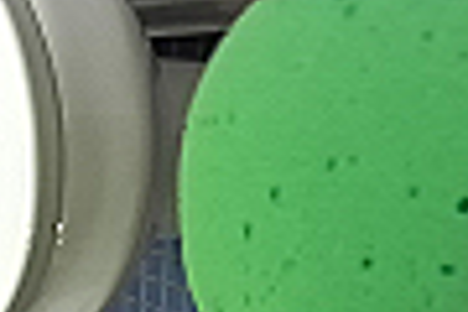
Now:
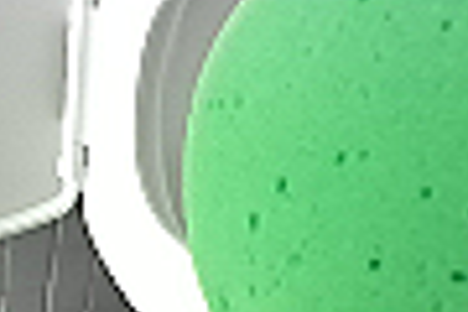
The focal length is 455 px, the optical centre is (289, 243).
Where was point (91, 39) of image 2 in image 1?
out of view
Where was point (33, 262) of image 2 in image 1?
out of view
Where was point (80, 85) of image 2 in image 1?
out of view
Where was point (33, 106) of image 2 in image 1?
out of view
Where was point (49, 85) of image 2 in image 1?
out of view
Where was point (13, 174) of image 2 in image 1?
out of view
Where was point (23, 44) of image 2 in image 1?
out of view
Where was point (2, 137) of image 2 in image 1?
out of view
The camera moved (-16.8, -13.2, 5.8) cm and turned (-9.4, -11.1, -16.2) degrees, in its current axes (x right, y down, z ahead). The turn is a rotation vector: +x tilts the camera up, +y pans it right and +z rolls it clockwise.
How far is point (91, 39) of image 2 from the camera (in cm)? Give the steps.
Same point in image 1: out of view, so can't triangulate
Depth: about 42.5 cm
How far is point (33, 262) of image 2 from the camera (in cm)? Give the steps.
Same point in image 1: out of view, so can't triangulate
Depth: about 81.2 cm
